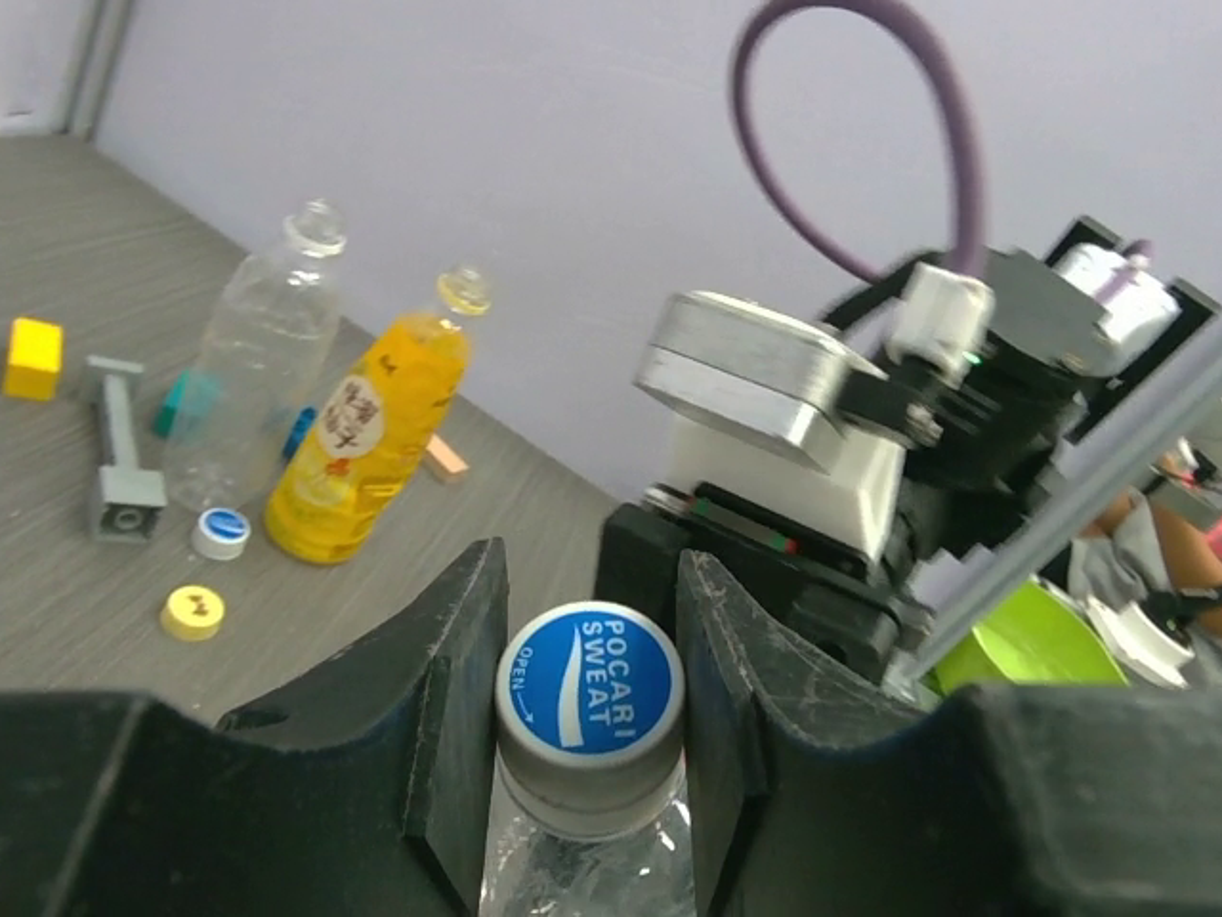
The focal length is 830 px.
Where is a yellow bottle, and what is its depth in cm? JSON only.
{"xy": [356, 459], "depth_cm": 49.4}
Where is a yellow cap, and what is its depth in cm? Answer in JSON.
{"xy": [193, 610], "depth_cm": 44.7}
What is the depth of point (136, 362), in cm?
59.4
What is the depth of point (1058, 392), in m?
0.222
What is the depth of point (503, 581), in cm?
13.9
